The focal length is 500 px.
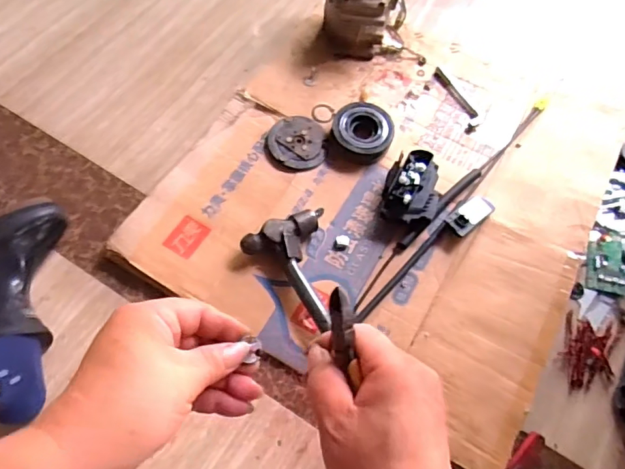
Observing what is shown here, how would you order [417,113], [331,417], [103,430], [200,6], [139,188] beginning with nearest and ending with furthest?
1. [103,430]
2. [331,417]
3. [139,188]
4. [417,113]
5. [200,6]

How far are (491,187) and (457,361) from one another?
313 millimetres

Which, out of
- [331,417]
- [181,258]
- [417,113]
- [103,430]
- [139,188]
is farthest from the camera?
[417,113]

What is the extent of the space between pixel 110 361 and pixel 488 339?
58.6 cm

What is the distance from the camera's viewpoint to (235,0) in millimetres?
1053

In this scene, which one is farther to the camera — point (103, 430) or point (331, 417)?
point (331, 417)

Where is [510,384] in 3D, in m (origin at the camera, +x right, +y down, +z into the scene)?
(0.270, 0.205, 0.682)

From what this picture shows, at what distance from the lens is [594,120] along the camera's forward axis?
901 millimetres

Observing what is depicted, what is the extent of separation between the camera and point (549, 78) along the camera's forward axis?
95.0 cm

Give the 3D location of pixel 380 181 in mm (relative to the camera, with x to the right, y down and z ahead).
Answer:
(114, -89, 833)

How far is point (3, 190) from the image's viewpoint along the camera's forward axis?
0.807 meters

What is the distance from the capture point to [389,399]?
0.263 meters

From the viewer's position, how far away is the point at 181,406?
0.267 meters

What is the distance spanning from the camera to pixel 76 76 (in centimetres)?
92.7

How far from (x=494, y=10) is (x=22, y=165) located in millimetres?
982

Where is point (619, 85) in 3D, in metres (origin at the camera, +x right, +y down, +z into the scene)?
(0.602, -0.292, 0.979)

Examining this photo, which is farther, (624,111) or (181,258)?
(624,111)

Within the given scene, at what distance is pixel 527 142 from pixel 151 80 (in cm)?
69.3

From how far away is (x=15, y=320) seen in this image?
26.34 inches

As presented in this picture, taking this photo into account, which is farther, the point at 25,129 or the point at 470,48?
the point at 470,48

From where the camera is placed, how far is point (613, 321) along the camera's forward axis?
75.6 cm

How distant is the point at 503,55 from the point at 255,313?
2.302ft

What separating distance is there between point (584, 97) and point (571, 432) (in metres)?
0.609
